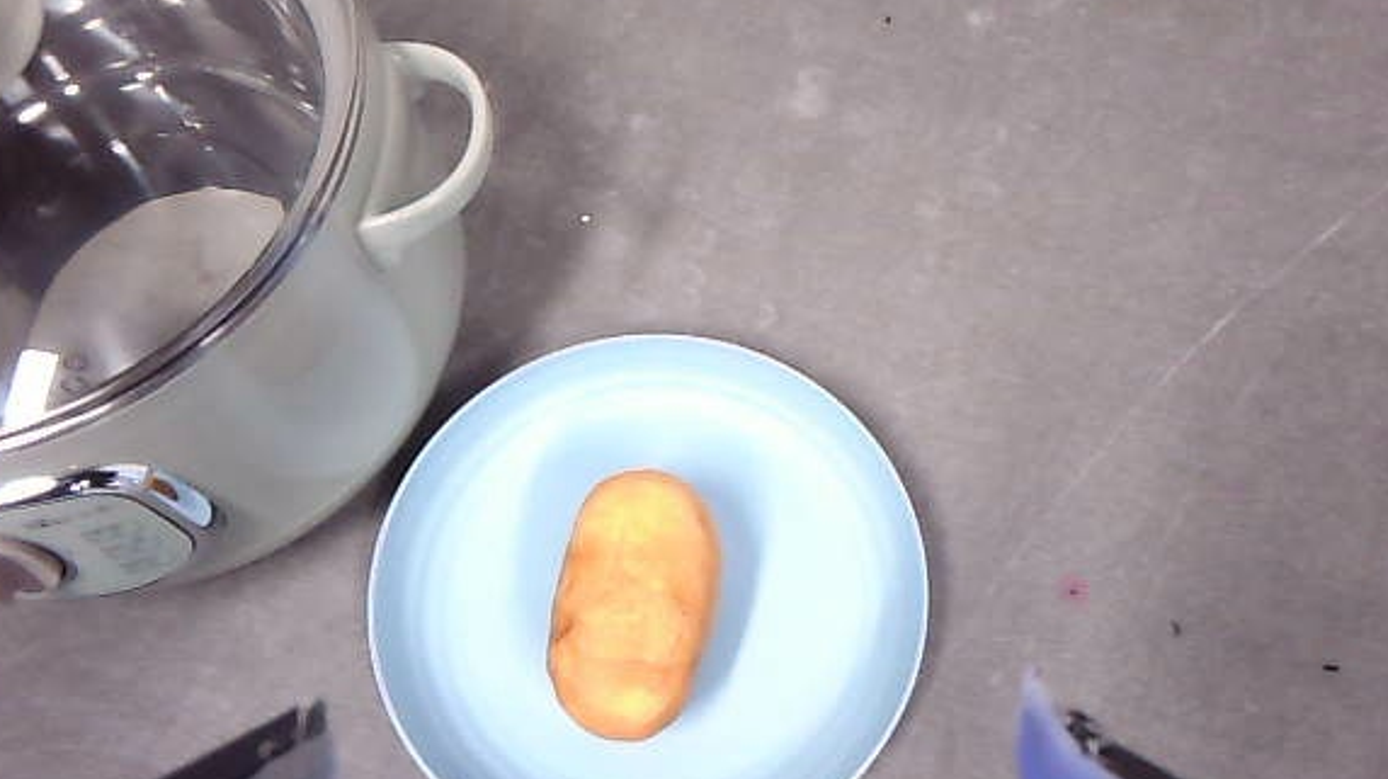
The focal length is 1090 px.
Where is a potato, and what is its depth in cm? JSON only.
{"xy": [632, 603], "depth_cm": 35.5}
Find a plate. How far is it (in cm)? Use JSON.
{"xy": [818, 525], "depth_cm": 41.6}
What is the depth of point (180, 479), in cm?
33.6
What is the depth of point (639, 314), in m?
0.46
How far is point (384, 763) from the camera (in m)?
0.40
